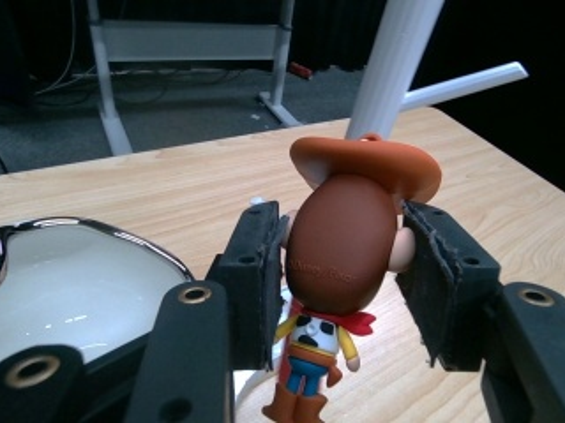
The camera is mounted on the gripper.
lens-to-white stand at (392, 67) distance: 15.2 cm
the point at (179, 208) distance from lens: 37.3 cm
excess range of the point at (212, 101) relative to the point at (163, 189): 161.5 cm
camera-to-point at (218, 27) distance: 163.8 cm
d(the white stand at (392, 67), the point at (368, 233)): 9.1 cm
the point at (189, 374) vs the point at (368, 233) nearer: the point at (189, 374)
